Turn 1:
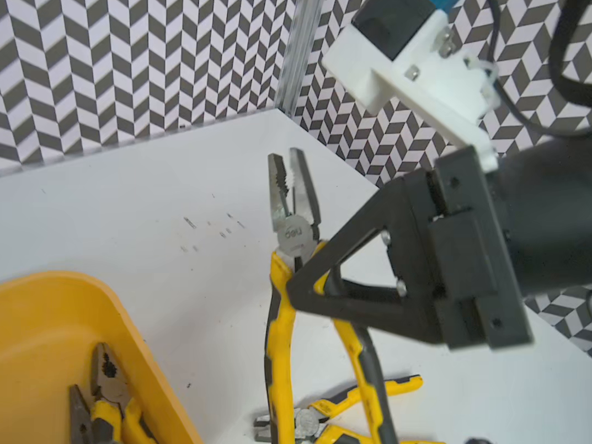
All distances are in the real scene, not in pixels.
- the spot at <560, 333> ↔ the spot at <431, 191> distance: 54 centimetres
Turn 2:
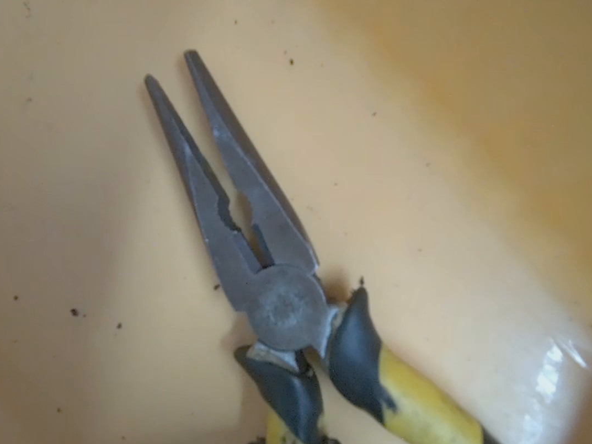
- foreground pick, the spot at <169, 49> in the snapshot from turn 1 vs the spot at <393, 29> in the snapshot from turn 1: the spot at <393, 29> in the snapshot from turn 1
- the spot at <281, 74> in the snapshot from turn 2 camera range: 9 centimetres
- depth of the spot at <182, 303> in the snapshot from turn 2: 10 centimetres
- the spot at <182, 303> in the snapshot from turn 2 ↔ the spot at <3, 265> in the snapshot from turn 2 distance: 6 centimetres
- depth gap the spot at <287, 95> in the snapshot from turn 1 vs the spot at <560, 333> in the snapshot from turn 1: 16 centimetres
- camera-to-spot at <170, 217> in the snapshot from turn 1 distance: 46 centimetres
